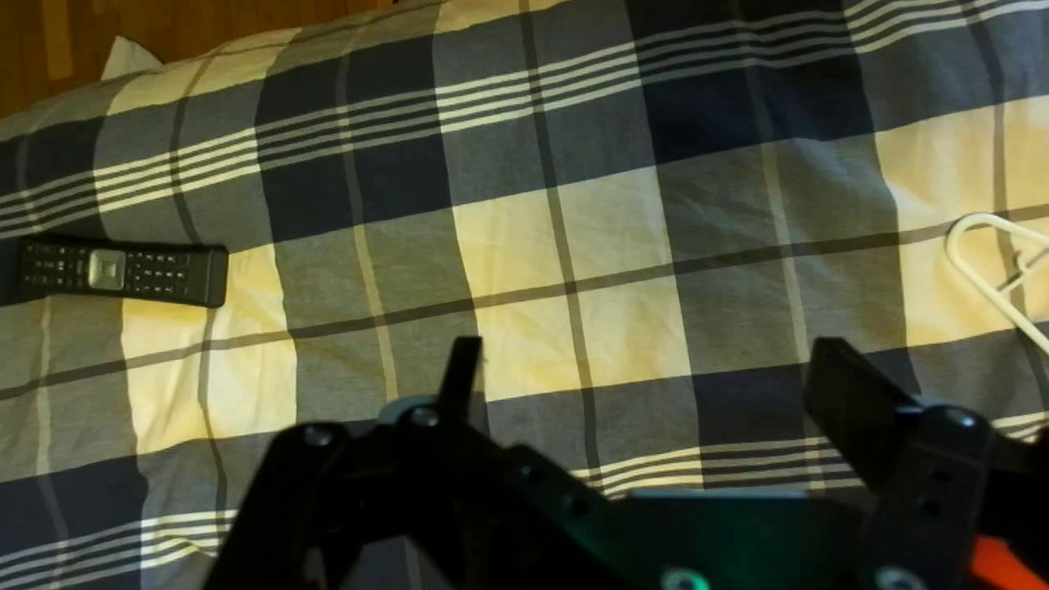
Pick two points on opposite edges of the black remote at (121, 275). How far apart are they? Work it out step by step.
Real size: about 4.5 cm
Edge pixels: (120, 296), (124, 243)
Size in pixels = sqrt((124 - 120)^2 + (296 - 243)^2) = 53 px
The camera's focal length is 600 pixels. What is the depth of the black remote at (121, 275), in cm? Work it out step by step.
Distance = focal length * real size / size in pixels = 600 * 4.5 / 53 = 50.9 cm
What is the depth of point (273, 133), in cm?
50.2
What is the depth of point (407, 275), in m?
0.480
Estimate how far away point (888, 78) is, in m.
0.421
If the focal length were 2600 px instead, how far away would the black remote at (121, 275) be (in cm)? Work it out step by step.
Distance = focal length * real size / size in pixels = 2600 * 4.5 / 53 = 220.8 cm
